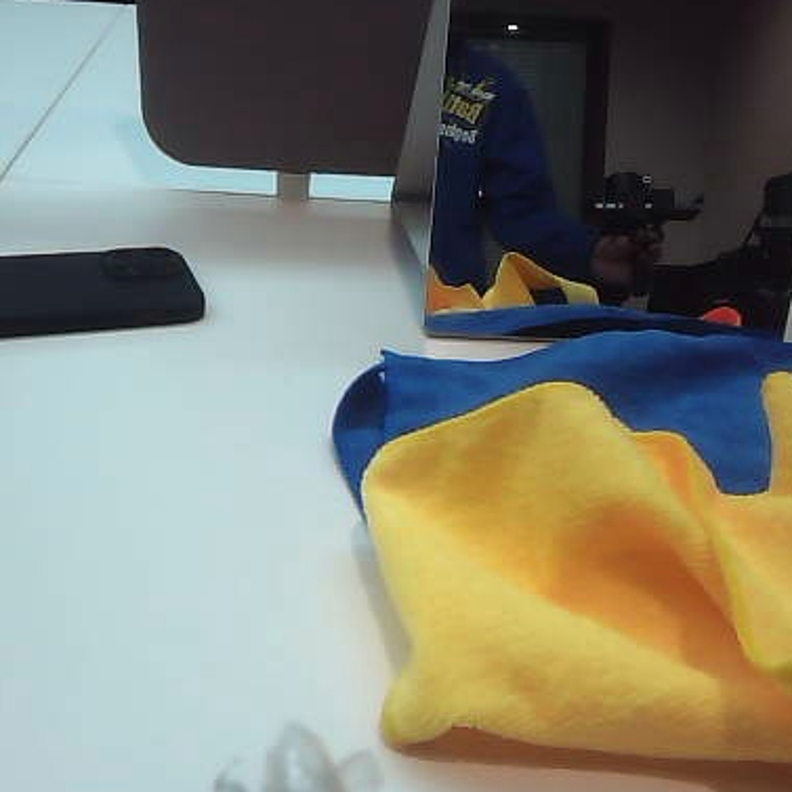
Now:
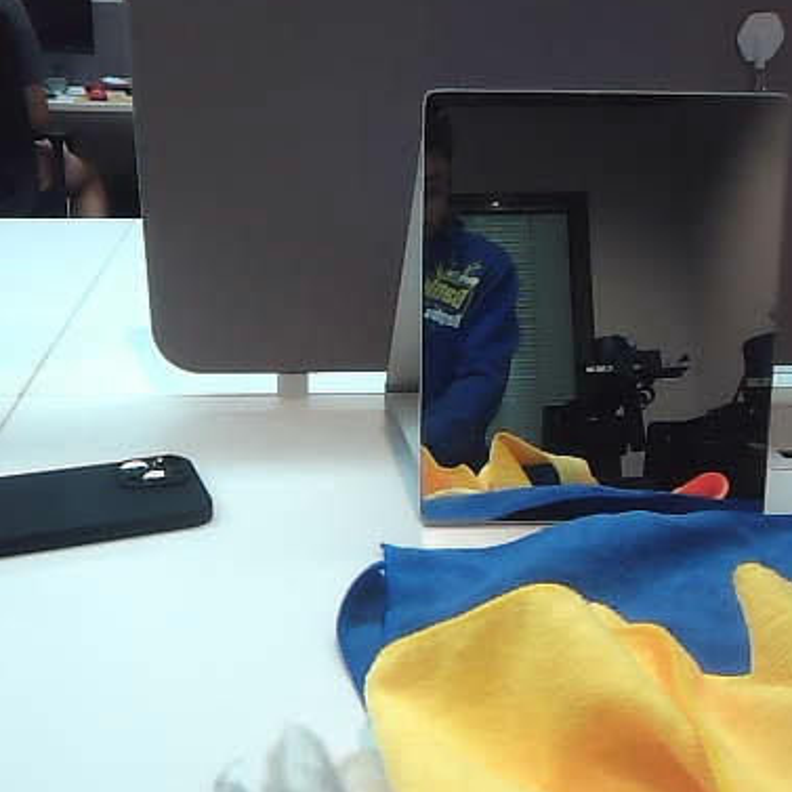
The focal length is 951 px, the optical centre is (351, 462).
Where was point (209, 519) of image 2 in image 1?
[201, 316]
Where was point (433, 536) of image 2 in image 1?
[437, 347]
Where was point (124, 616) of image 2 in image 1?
[110, 405]
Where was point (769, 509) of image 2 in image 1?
[790, 338]
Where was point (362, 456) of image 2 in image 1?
[364, 266]
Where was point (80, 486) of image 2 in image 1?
[64, 272]
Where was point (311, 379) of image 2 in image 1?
[313, 181]
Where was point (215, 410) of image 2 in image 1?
[210, 207]
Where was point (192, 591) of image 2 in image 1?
[181, 385]
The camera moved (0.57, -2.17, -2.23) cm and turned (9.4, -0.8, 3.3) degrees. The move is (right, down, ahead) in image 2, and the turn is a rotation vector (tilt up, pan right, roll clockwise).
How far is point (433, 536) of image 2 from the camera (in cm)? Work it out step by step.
Match in image 1: (437, 347)
Lens distortion: small
With the camera's turn undone = (437, 347) rotated by (-9.4, 0.8, -3.3) degrees = (448, 498)
Shift in y = 498 - 536 = -38 px
Pixels from centre = 498 - 462 = 36 px
Depth = (focal length × move down - pixels from centre × move ahead) / shift = (951 × (-2.17) - 36 × (-2.23)) / (-38) = (-2063.67 - (-80.28)) / (-38) = -1983.39 / (-38) = 52.2 cm
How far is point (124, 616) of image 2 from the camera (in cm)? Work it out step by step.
Match in image 1: (110, 405)
Lens distortion: small
With the camera's turn undone = (110, 405) rotated by (-9.4, 0.8, -3.3) degrees = (125, 575)
Shift in y = 575 - 616 = -41 px
Pixels from centre = 575 - 462 = 113 px
Depth = (focal length × move down - pixels from centre × move ahead) / shift = (951 × (-2.17) - 113 × (-2.23)) / (-41) = (-2063.67 - (-251.99)) / (-41) = -1811.68 / (-41) = 44.2 cm
